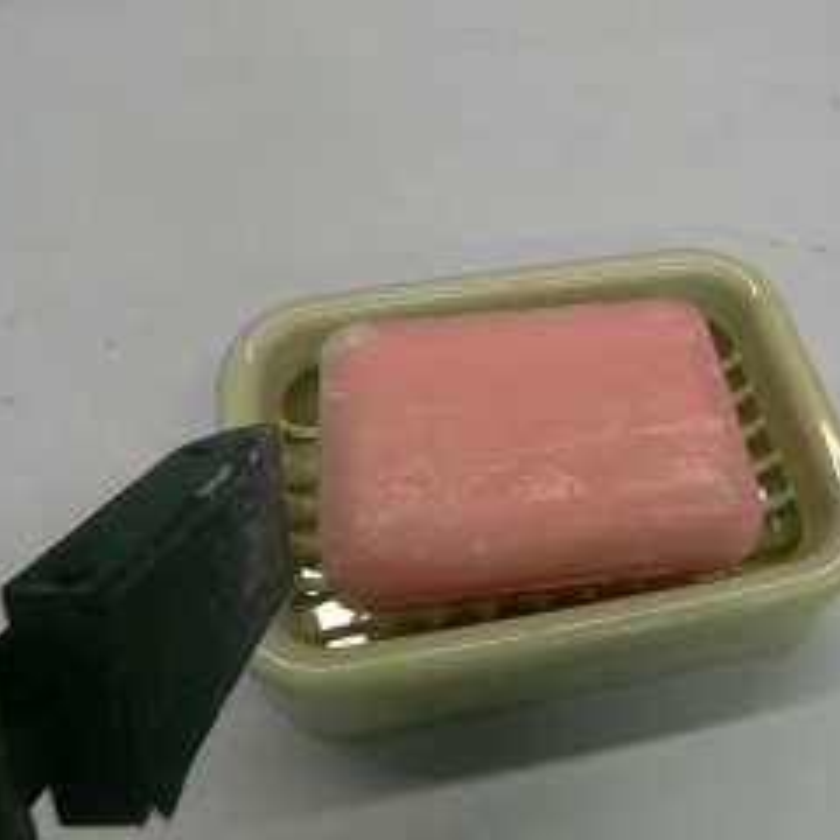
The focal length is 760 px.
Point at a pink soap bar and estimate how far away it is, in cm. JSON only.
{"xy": [533, 456], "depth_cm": 13.2}
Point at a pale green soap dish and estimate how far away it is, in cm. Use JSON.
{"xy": [365, 673], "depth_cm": 12.5}
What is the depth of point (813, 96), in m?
0.255
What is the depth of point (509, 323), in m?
0.146
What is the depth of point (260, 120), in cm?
23.9
